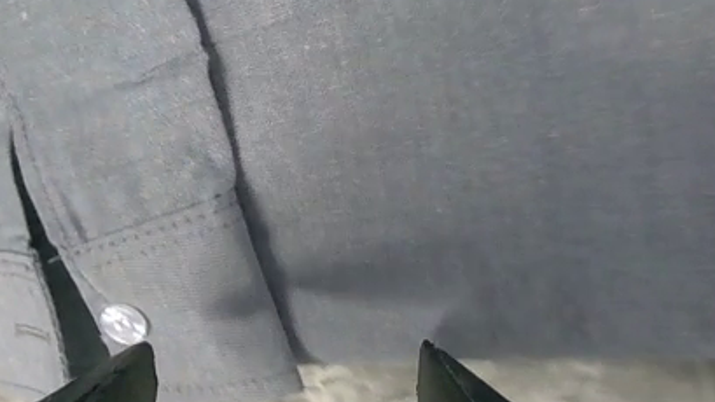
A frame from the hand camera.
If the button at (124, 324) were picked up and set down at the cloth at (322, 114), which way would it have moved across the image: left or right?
right

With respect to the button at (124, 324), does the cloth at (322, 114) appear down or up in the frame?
up

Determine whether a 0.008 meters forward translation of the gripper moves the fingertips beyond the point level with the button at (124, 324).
no

